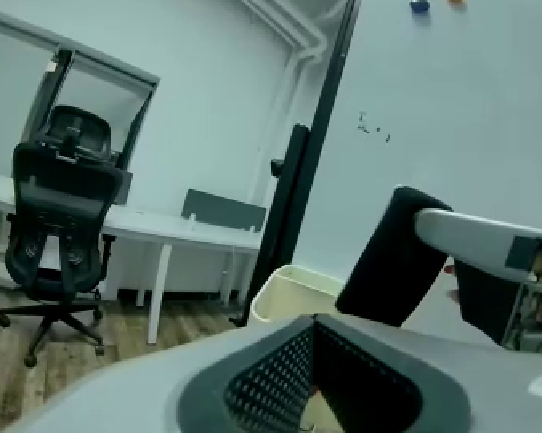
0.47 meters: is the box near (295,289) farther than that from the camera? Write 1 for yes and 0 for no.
0

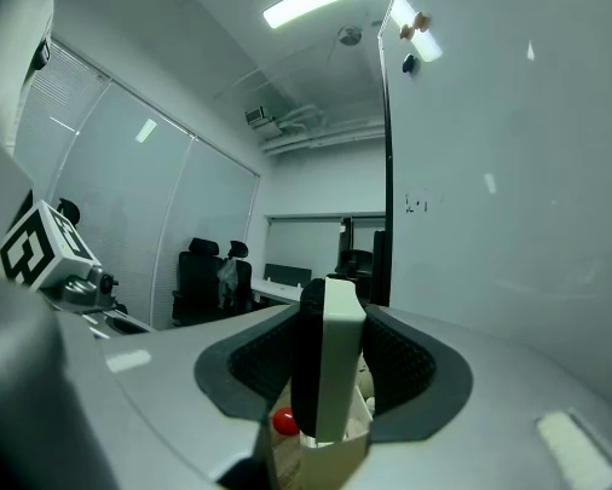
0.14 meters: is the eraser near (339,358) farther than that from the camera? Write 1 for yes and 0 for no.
0

